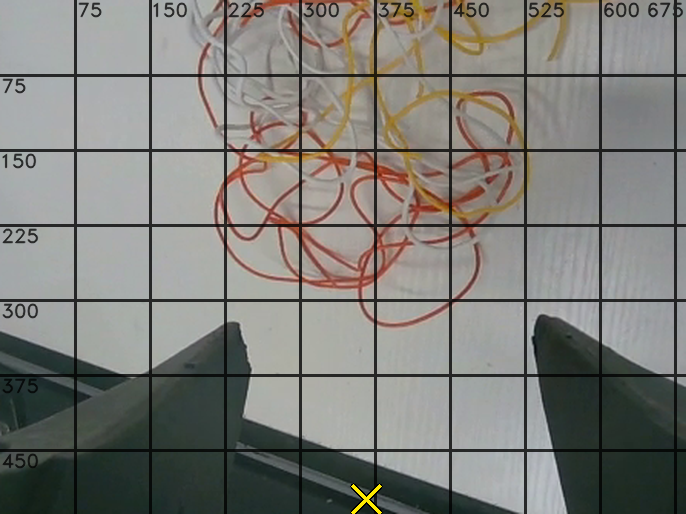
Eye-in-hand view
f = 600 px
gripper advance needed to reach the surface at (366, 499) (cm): 4
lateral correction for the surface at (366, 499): left
